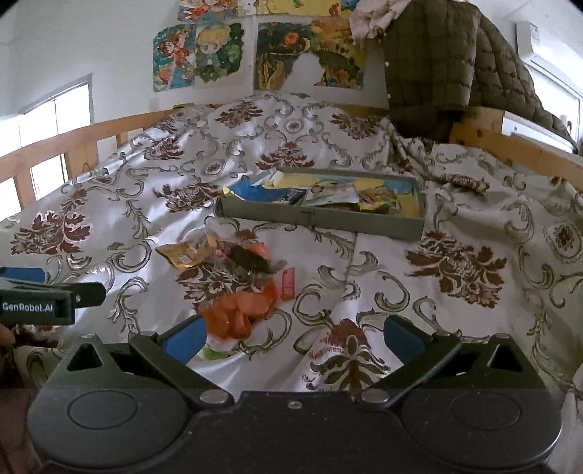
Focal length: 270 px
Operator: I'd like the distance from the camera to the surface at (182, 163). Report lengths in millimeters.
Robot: about 712 millimeters
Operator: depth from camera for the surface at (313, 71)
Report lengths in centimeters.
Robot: about 116.1 centimeters
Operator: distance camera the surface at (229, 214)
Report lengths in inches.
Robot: about 19.5 inches
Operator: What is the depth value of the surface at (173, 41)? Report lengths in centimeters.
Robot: about 107.6 centimeters
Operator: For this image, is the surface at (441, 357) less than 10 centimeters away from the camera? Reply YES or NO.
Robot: YES
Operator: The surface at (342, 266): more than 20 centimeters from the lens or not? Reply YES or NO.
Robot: YES
